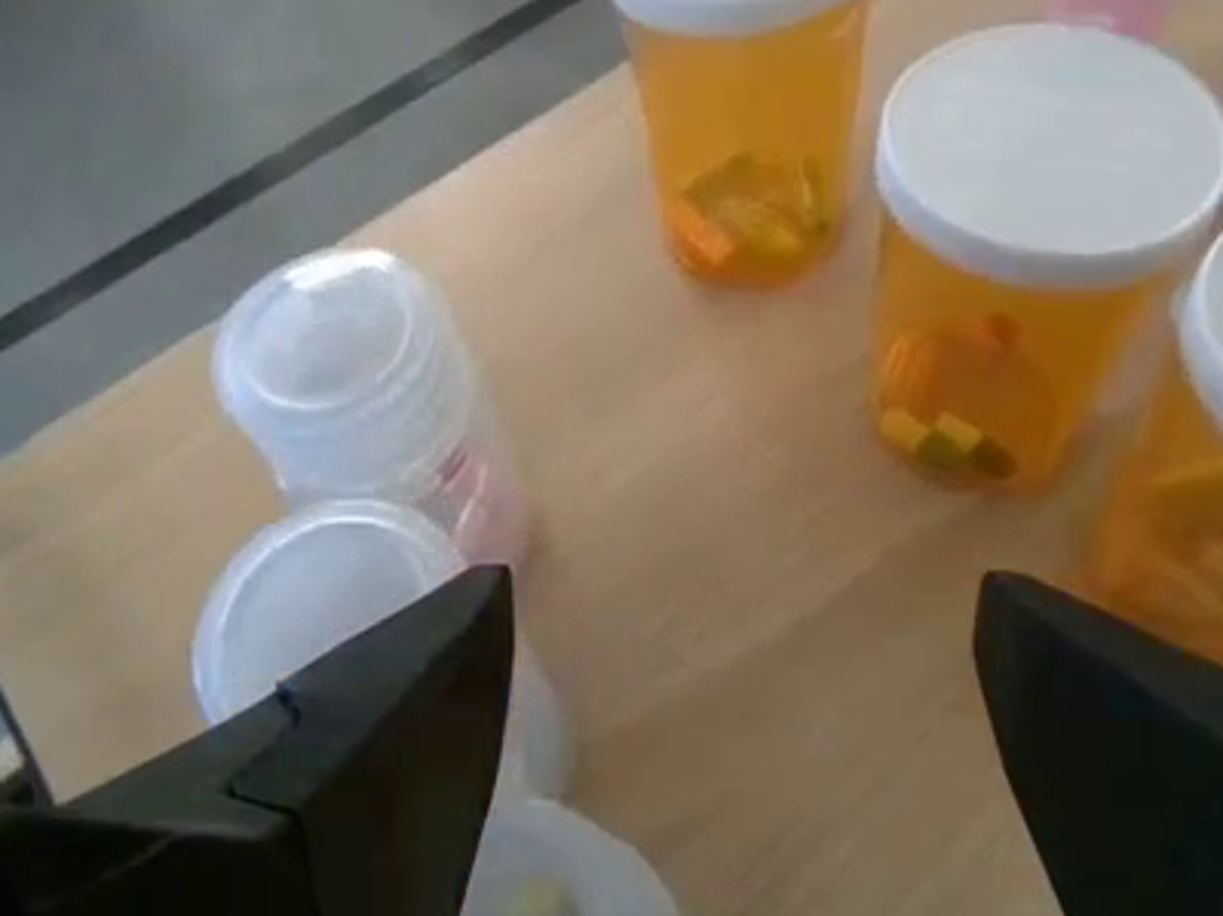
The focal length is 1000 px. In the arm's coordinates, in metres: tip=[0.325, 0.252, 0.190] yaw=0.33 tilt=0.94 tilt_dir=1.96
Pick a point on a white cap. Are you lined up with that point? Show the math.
White cap: at (1052, 130)
Going straight down, the gripper lands at: (774, 768)
Offset right in the picture ~ 0.041 m
Offset up in the picture ~ 0.062 m
Picture right, in the arm's axes = (cos(yaw), sin(yaw)) = (cos(0.33), sin(0.33)) = (0.946, 0.324)
Picture up, in the arm's axes = (-sin(yaw), cos(yaw)) = (-0.324, 0.946)
Move = offset right * picture right + offset up * picture up = 0.041 * (0.946, 0.324) + 0.062 * (-0.324, 0.946) = (0.019, 0.072) m
Target = tip + move = (0.325, 0.252) + (0.019, 0.072) = (0.344, 0.324) m
Length of the move = sqrt(0.019**2 + 0.072**2) = 0.074 m
Lined up (within 0.02 m)? 0.074 >= 0.02, so no
